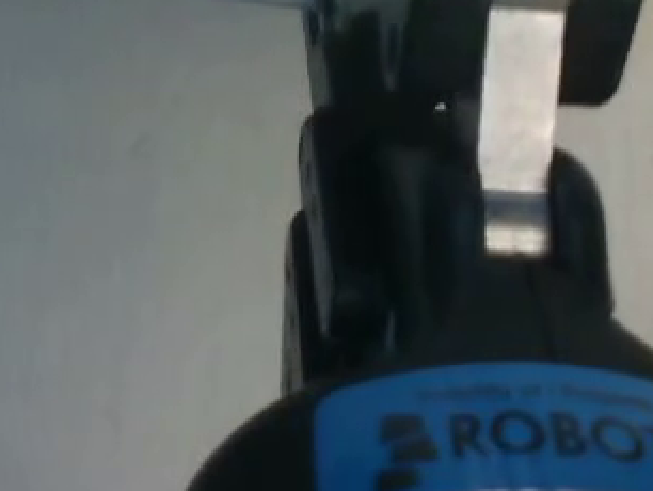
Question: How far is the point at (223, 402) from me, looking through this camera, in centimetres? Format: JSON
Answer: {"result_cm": 60.0}

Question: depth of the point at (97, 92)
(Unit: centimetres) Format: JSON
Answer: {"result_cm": 55.0}

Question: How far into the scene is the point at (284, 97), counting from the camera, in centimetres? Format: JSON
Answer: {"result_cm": 55.8}

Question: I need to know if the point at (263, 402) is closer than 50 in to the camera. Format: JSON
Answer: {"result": true}

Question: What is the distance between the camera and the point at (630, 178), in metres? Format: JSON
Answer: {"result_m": 0.584}

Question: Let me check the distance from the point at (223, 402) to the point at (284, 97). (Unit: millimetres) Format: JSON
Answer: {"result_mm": 146}

